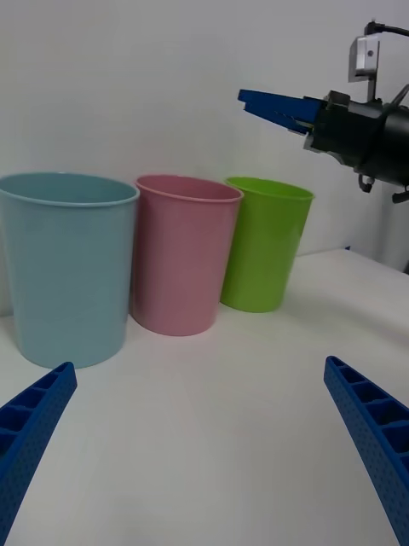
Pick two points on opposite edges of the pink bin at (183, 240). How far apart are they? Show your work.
Physical size ≈ 26.4 cm
Edges: (173, 334), (190, 177)
Size in the image = sqrt((190 - 173)^2 + (334 - 177)^2) = 158 px
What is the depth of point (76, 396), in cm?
37.8
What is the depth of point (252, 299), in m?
0.600
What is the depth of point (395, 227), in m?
1.216
